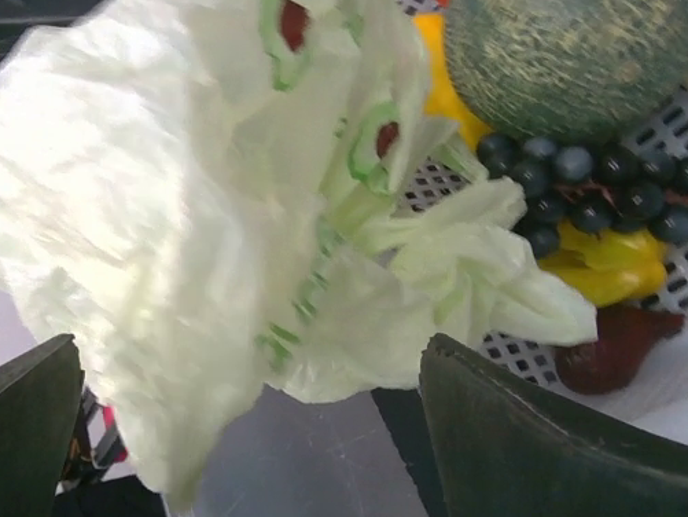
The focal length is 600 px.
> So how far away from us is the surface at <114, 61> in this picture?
5.8 inches
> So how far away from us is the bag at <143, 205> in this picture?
5.7 inches
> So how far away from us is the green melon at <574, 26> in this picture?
10.4 inches
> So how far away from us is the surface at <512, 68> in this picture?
11.1 inches
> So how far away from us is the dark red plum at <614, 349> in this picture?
12.9 inches
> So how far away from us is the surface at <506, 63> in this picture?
11.1 inches
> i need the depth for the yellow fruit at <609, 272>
12.5 inches
